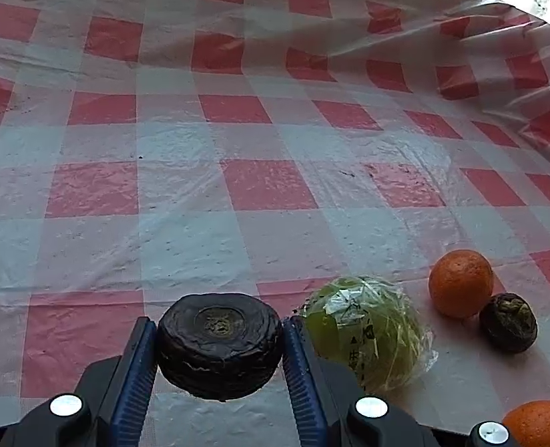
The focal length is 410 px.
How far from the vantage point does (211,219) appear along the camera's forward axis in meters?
0.24

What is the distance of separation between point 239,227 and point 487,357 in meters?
0.16

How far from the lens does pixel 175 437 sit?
142 mm

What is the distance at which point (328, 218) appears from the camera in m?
0.26

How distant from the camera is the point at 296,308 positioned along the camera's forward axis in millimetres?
203

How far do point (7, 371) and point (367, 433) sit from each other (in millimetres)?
150

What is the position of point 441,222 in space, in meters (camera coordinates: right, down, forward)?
(0.123, -0.001, 0.287)

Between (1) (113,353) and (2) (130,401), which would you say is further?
(1) (113,353)

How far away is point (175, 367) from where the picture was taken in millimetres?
108

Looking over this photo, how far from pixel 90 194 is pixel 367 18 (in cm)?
43.6

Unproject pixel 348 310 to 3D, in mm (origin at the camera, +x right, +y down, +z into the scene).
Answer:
(30, 35, 163)

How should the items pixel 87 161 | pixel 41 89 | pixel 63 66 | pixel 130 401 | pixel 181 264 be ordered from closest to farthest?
1. pixel 130 401
2. pixel 181 264
3. pixel 87 161
4. pixel 41 89
5. pixel 63 66

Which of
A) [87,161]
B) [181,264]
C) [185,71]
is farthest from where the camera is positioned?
[185,71]

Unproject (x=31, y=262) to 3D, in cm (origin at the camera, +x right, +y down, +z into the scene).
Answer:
(-12.5, 2.0, 18.5)

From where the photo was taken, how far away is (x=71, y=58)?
1.102 ft

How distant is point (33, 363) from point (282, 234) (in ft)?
0.50

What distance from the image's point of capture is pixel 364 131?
1.215ft

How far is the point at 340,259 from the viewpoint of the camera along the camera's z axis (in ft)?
0.77

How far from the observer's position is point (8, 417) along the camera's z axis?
126 mm

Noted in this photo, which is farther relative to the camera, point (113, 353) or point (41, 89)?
point (41, 89)

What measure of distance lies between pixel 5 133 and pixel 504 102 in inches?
23.26

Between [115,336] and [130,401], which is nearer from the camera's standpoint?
[130,401]

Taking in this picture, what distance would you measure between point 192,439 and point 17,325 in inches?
3.76
